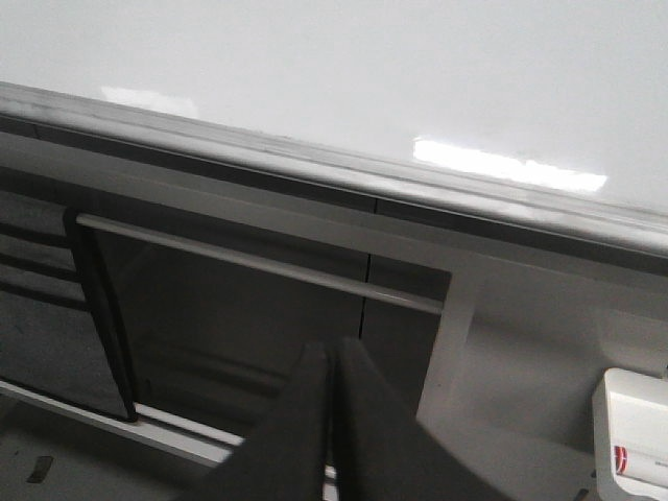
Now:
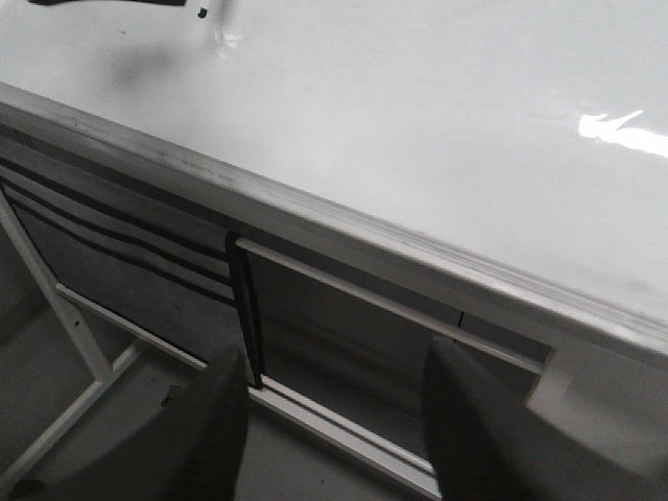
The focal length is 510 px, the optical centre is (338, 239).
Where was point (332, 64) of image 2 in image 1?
out of view
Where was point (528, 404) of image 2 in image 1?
[431, 358]
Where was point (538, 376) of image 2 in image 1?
[438, 317]
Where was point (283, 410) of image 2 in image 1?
[166, 443]
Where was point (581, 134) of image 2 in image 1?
out of view
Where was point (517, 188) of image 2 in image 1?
[385, 66]
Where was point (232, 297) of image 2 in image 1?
[82, 298]
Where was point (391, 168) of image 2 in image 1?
[243, 65]
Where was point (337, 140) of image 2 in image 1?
[175, 40]
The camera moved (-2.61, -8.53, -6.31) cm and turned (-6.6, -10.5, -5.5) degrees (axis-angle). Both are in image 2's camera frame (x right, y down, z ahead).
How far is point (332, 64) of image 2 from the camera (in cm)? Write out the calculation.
Match in image 1: out of view, so can't triangulate
Estimated depth ≈ 34.8 cm
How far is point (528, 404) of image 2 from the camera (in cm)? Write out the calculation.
Match in image 1: (431, 358)
Lens distortion: small
Corrected for the turn = (431, 358) rotated by (6.6, 10.5, 5.5) degrees = (519, 315)
Disparity in y = 315 - 404 = -89 px
Pixels from centre = 315 - 239 = 76 px
Depth = (focal length · move down - pixels from centre · move ahead) / disparity = (510 · (-8.53) - 76 · (-6.31)) / (-89) = (-4350.3 - (-479.56)) / (-89) = -3870.74 / (-89) = 43.5 cm
